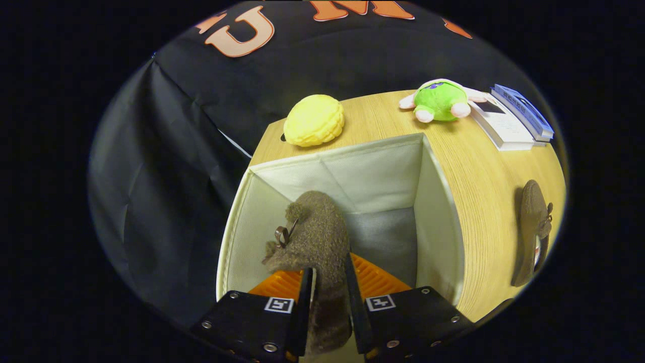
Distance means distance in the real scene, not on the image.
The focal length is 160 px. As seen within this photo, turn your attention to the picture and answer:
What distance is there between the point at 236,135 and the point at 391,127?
2.656 feet

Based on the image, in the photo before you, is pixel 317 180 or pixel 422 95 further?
pixel 422 95

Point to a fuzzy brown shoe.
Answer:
[315,242]

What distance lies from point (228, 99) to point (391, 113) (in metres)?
0.698

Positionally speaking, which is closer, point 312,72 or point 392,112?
point 392,112

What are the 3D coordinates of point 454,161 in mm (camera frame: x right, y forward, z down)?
(250, 249, -61)

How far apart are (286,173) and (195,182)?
68.2 centimetres

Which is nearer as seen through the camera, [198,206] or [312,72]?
[312,72]

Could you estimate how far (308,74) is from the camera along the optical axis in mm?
467

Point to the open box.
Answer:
(438, 222)

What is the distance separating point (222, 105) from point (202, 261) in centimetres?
85.2

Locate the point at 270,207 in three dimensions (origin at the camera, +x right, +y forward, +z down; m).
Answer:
(-0.074, 0.206, 0.029)

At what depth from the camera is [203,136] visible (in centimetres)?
58.3

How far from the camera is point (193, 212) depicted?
553mm

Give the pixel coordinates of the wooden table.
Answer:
(484, 182)

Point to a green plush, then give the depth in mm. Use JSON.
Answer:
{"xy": [439, 101], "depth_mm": 229}

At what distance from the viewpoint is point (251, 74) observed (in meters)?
0.455

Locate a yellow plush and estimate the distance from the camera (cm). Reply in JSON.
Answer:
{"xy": [314, 120], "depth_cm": 33.9}

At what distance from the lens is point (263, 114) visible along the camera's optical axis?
0.657 m

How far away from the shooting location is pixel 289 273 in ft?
0.331

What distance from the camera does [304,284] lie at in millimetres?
83

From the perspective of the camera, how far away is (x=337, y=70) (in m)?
0.444
